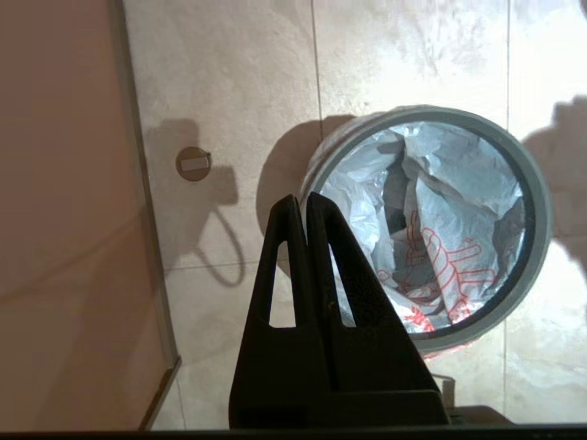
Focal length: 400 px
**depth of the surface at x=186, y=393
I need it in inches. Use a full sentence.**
The z-distance from the camera to the surface at x=186, y=393 is 29.2 in.

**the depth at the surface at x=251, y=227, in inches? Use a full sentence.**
Seen from the camera, the surface at x=251, y=227 lies at a depth of 27.3 in.

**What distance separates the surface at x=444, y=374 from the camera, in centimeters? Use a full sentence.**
The surface at x=444, y=374 has a depth from the camera of 74.2 cm.

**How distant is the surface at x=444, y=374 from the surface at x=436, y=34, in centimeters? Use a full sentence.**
The estimated distance from the surface at x=444, y=374 to the surface at x=436, y=34 is 58.8 cm.

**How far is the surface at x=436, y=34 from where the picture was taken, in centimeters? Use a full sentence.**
From the lens, the surface at x=436, y=34 is about 63.8 cm away.

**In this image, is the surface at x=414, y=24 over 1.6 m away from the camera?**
No.

